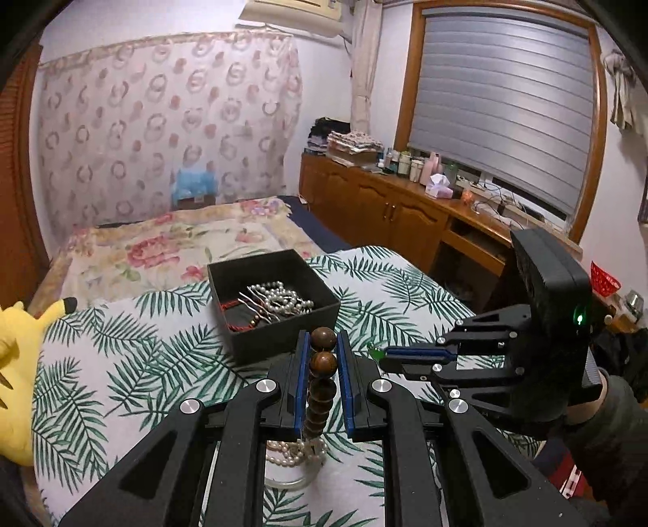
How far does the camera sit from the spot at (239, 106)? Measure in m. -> 1.56
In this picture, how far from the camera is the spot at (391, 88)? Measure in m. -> 1.56
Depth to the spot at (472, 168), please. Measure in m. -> 1.38
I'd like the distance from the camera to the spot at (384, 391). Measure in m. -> 0.08
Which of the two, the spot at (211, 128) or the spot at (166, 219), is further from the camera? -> spot at (211, 128)
